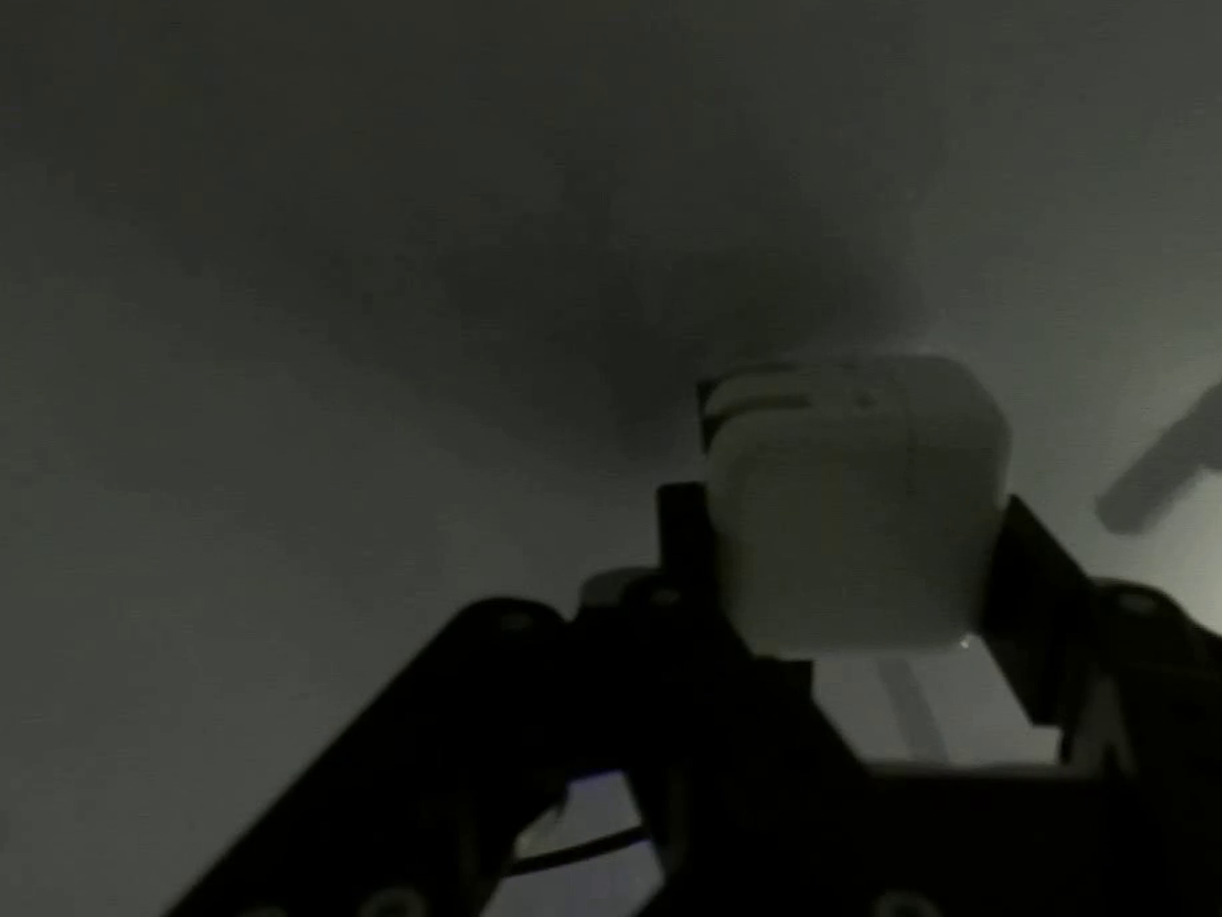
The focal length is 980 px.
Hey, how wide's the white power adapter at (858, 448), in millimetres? Approximately 43 millimetres
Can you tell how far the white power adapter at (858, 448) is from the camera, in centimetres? Approximately 13.8 centimetres
